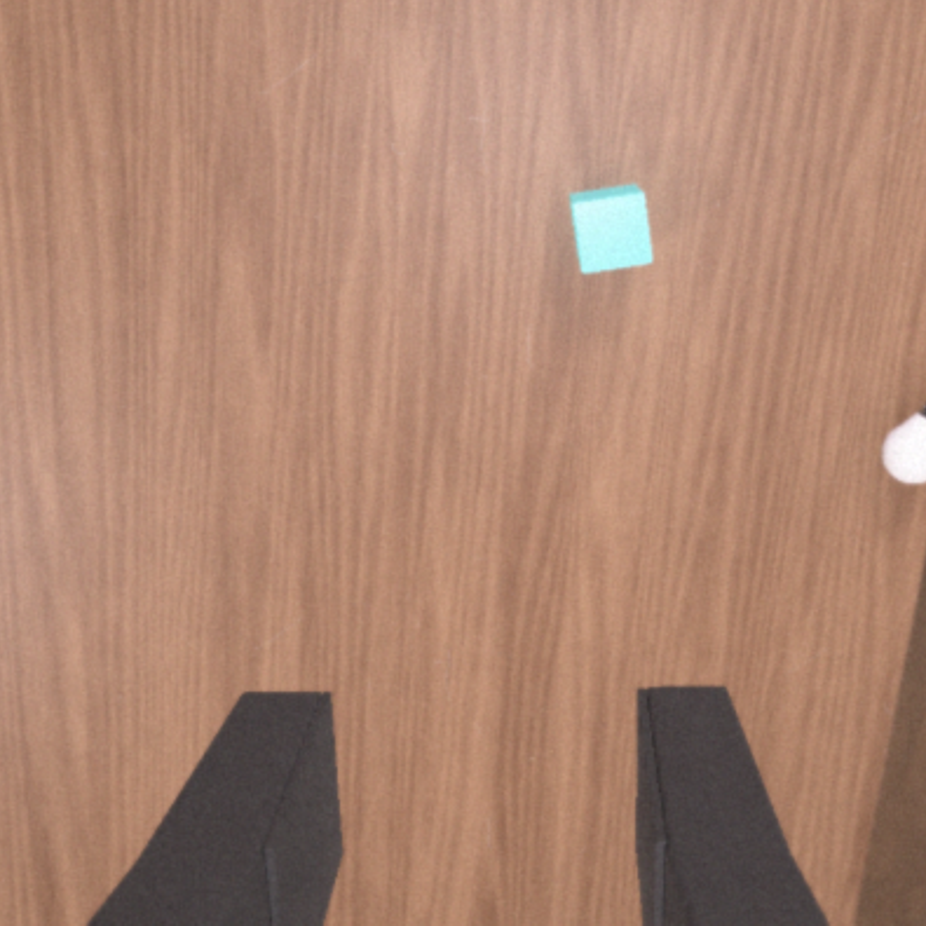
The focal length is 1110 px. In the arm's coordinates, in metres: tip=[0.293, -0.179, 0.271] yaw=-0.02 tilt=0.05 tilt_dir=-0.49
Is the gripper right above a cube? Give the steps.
Cube: at (610, 228)
Going straight down, the gripper lands at: (500, 260)
Error right in the image ~ 0.042 m
Error up in the image ~ 0.017 m
Image right, in the arm's axes = (cos(yaw), sin(yaw)) = (cos(-0.02), sin(-0.02)) = (1.000, -0.020)
Image up, in the arm's axes = (-sin(yaw), cos(yaw)) = (0.020, 1.000)
Move = error right * image right + error up * image up = 0.042 * (1.000, -0.020) + 0.017 * (0.020, 1.000) = (0.042, 0.016) m
Target = tip + move = (0.293, -0.179) + (0.042, 0.016) = (0.335, -0.163) m
Distance to move = sqrt(0.042**2 + 0.016**2) = 0.045 m
Lined up (within 0.02 m)? 0.045 >= 0.02, so no
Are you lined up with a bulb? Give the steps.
Bulb: at (922, 439)
Going straight down, the gripper lands at: (500, 260)
Error right in the image ~ 0.170 m
Error up in the image ~ -0.074 m
Image right, in the arm's axes = (cos(yaw), sin(yaw)) = (cos(-0.02), sin(-0.02)) = (1.000, -0.020)
Image up, in the arm's axes = (-sin(yaw), cos(yaw)) = (0.020, 1.000)
Move = error right * image right + error up * image up = 0.170 * (1.000, -0.020) + (-0.074) * (0.020, 1.000) = (0.169, -0.077) m
Target = tip + move = (0.293, -0.179) + (0.169, -0.077) = (0.462, -0.256) m
Distance to move = sqrt(0.169**2 + (-0.077)**2) = 0.186 m
Lined up (within 0.02 m)? 0.186 >= 0.02, so no
